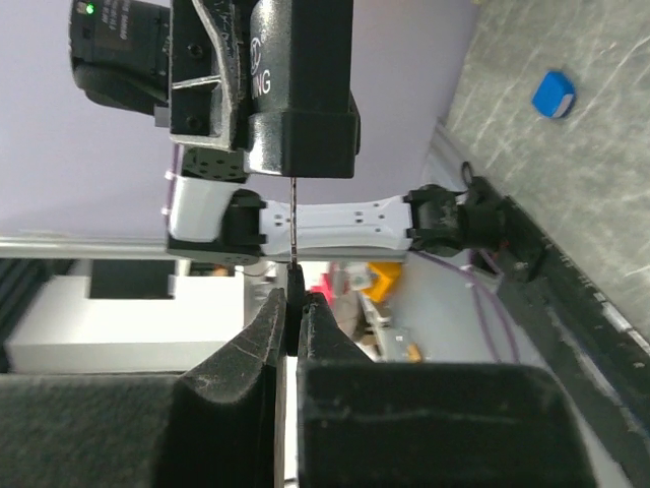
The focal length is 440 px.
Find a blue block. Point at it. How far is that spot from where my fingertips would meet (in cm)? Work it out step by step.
Where the fingertips would meet: at (302, 297), depth ≈ 14.9 cm
Blue block: at (555, 92), depth ≈ 50.3 cm
Ahead = object depth - fingertip depth = 50.3 - 14.9 = 35.4 cm
Right of the fingertips ≈ 27.6 cm
Down from the fingertips ≈ -19.1 cm
Total distance = sqrt(ahead^2 + right^2 + down^2) = sqrt(35.4^2 + 27.6^2 + (-19.1)^2) = 48.8 cm
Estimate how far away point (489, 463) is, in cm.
2.9
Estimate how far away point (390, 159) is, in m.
0.88
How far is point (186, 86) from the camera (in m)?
0.19
